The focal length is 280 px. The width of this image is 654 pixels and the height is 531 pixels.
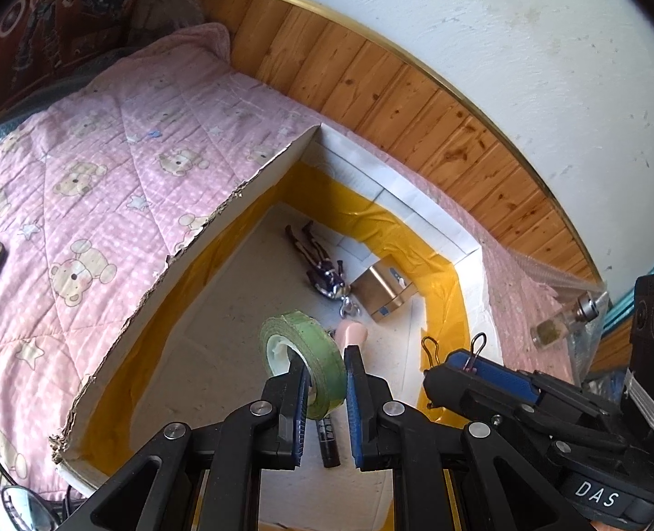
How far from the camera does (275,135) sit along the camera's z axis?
0.434 m

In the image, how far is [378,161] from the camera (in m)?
0.261

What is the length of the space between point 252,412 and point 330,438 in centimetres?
15.6

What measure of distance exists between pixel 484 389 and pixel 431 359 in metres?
0.180

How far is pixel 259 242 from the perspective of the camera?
289 mm

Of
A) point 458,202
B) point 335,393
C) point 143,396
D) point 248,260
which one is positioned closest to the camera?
point 335,393

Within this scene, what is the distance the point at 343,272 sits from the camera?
32.0 cm

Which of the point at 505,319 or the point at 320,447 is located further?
the point at 505,319

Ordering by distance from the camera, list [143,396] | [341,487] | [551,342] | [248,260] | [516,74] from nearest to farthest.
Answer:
[143,396] < [341,487] < [248,260] < [516,74] < [551,342]

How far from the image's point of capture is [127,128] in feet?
0.926

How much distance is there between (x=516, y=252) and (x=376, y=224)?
0.675 m

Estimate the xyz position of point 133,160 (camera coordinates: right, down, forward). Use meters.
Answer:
(-0.228, -0.129, 0.263)

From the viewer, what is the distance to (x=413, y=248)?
0.318 meters

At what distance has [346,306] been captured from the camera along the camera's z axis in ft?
0.955

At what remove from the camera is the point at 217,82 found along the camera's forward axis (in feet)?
1.507

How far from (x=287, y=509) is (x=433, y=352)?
207 mm

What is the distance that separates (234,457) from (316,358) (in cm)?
4.9

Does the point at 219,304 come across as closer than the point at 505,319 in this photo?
Yes

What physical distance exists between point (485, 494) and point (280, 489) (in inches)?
7.30

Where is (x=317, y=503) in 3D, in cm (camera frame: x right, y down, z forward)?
(-0.7, 18.9, 16.7)

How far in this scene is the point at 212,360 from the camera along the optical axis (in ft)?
0.655

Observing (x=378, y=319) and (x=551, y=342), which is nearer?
(x=378, y=319)

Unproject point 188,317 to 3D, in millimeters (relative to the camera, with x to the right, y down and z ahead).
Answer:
(-112, 41, 207)
